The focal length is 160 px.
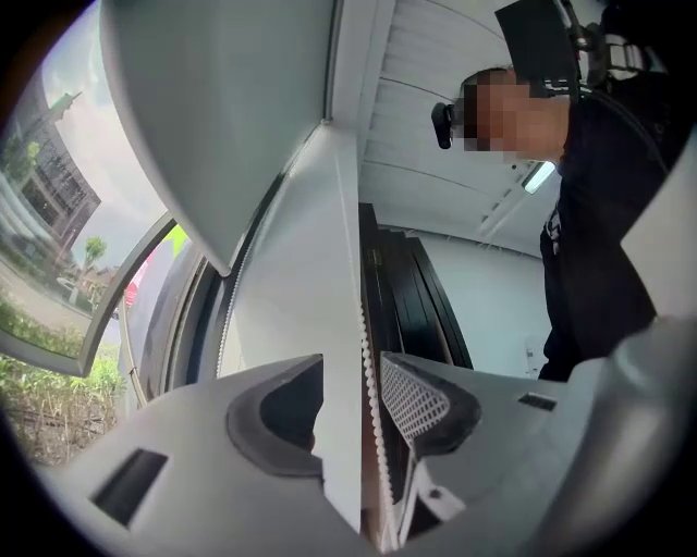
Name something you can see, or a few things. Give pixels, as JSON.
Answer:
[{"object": "chain", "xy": [370, 380]}]

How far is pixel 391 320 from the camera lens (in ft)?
1.18

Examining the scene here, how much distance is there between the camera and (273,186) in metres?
0.41

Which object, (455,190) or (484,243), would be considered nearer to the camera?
(455,190)

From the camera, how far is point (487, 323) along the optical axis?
1469 millimetres

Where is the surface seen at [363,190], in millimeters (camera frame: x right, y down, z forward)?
(135, -914, 1592)

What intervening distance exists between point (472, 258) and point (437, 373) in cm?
241.7

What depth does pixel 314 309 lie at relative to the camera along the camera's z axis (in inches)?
11.27

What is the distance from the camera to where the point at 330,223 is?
39.1 centimetres

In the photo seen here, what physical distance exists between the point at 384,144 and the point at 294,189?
1.24 metres

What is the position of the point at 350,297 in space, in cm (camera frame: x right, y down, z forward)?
(0.0, 3.7, 30.6)

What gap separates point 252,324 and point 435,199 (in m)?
1.98

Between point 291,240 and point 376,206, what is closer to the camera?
point 291,240

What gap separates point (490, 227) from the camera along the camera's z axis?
1778 millimetres

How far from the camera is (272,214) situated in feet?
1.27

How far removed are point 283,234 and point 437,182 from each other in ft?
5.70

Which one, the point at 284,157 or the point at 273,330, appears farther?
the point at 284,157

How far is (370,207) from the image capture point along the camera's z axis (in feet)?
1.78
